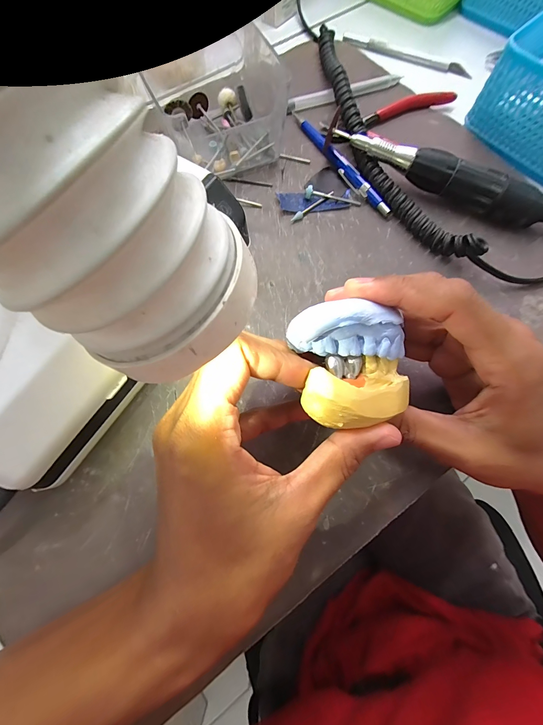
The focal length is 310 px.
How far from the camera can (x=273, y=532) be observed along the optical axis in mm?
122

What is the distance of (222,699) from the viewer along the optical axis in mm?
746

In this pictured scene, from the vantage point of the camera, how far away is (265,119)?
258 mm

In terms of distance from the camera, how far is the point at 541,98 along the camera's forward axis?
23.4 cm

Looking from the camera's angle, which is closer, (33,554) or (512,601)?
(33,554)

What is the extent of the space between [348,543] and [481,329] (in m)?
0.14

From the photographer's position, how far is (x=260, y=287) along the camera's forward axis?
0.759 ft

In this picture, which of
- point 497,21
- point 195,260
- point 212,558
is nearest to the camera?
point 195,260

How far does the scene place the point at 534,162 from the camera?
262 mm

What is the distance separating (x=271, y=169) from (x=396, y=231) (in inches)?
4.74

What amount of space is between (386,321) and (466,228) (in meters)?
0.18

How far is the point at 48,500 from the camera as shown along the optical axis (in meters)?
0.18

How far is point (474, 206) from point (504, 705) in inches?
14.47

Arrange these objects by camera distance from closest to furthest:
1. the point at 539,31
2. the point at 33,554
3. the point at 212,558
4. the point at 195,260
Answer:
the point at 195,260 < the point at 212,558 < the point at 33,554 < the point at 539,31

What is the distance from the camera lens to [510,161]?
0.27 m

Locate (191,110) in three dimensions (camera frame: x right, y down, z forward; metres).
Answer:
(-0.070, -0.218, 0.265)

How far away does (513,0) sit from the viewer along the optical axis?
31.0 cm

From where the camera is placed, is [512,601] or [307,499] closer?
[307,499]

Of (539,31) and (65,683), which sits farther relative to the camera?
(539,31)

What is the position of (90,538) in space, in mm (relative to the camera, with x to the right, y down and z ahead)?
(-105, 102, 178)

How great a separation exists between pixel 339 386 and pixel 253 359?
3.6 cm

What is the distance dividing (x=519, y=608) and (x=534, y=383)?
1.281 ft

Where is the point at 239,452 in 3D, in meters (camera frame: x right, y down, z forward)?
(-0.012, 0.034, 0.116)
